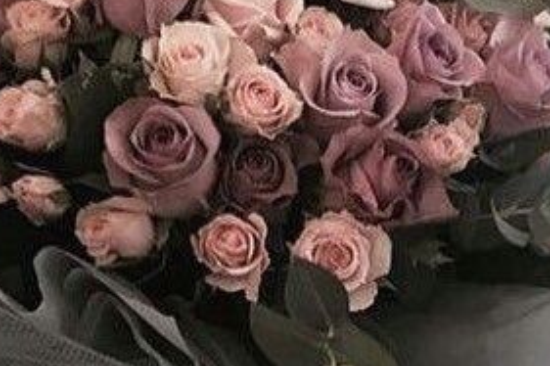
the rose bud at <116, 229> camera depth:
1142 millimeters
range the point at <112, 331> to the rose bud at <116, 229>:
45 millimeters
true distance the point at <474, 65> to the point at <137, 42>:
143 millimeters
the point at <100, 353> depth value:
1137 millimeters
